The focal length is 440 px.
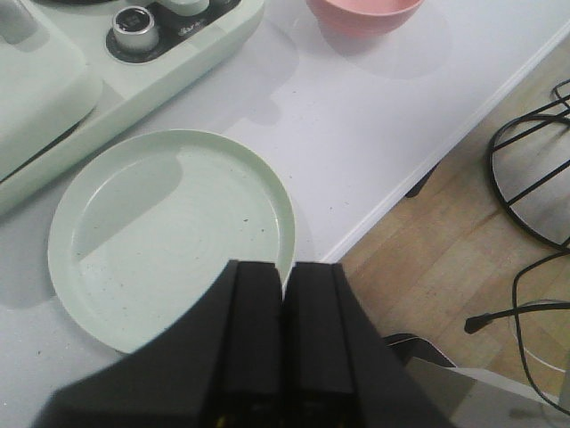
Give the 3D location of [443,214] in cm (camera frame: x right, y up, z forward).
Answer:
(46.9, -6.0, 130.8)

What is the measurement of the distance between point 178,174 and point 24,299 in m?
0.146

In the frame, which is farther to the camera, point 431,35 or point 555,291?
point 555,291

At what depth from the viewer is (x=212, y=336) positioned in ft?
0.260

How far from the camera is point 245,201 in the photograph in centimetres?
36.9

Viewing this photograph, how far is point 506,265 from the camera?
4.097 ft

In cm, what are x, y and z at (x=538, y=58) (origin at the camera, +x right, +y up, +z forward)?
(27.7, 14.9, 48.3)

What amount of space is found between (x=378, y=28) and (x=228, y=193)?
0.223 metres

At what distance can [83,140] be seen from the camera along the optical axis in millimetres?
331

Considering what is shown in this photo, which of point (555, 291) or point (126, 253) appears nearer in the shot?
point (126, 253)

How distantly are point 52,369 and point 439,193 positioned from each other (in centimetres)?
122.1

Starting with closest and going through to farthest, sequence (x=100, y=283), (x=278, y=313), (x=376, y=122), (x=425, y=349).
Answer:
(x=278, y=313) → (x=100, y=283) → (x=376, y=122) → (x=425, y=349)

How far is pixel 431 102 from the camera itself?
17.41 inches

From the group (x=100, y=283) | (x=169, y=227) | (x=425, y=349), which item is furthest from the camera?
(x=425, y=349)

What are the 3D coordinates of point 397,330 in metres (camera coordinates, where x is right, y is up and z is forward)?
(0.291, -0.353, 1.141)

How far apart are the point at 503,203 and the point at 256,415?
140.7cm

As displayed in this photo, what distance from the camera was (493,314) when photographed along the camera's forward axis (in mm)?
1162

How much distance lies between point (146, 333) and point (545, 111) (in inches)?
62.69

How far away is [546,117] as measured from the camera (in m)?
1.477

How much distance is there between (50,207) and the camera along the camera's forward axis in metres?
0.353

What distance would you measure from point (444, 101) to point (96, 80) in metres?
0.324

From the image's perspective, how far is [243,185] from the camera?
37.5 cm
